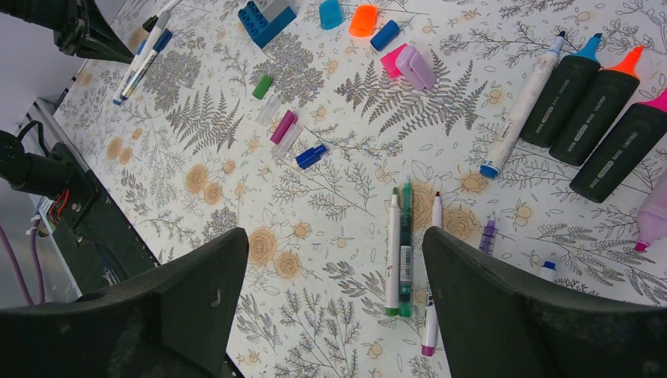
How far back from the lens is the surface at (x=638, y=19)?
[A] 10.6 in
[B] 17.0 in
A

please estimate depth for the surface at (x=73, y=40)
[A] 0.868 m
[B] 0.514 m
B

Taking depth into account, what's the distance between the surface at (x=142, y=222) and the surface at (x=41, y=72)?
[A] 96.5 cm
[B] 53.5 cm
B

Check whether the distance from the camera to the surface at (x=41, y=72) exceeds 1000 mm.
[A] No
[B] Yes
A

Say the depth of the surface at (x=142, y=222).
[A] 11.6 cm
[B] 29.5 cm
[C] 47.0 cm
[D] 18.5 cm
C

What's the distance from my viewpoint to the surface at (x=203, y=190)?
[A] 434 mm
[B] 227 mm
A

